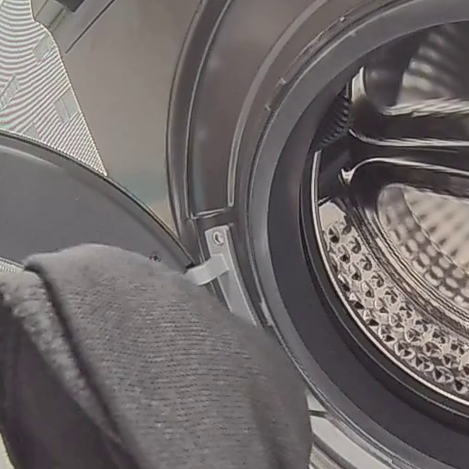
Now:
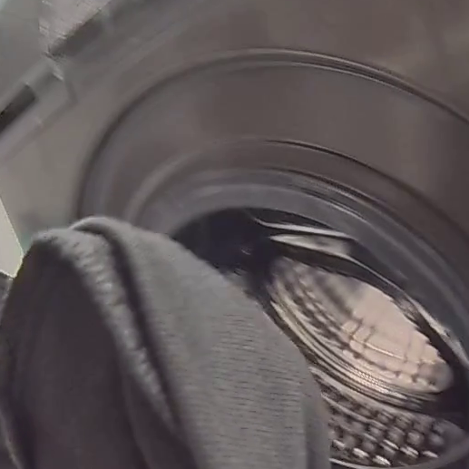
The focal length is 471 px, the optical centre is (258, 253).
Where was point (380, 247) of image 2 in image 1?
out of view
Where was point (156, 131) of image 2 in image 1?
out of view
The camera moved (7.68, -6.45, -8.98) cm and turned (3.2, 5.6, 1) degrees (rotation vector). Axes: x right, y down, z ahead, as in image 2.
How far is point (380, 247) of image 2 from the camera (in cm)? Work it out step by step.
Match in image 1: out of view, so can't triangulate
Estimated depth ≈ 24.9 cm
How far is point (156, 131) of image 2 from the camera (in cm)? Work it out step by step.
Match in image 1: out of view, so can't triangulate
Estimated depth ≈ 30.8 cm
